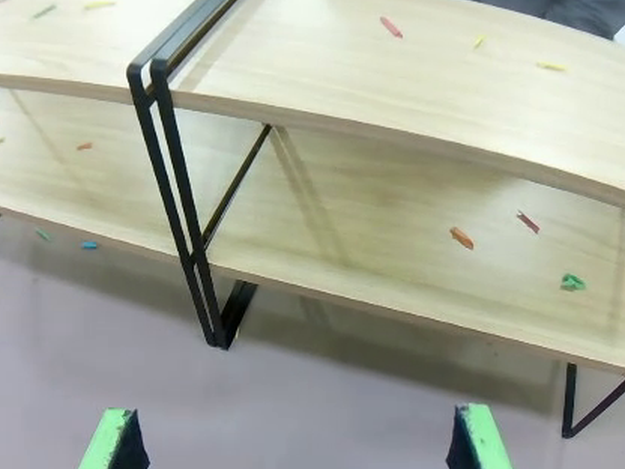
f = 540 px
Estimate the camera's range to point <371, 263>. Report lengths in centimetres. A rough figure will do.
Roughly 47 centimetres from the viewpoint.
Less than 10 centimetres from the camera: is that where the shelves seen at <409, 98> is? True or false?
false
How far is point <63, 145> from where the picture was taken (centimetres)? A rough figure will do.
57 centimetres from the camera.
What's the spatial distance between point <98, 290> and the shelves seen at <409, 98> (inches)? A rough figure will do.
Best guess: 19 inches.
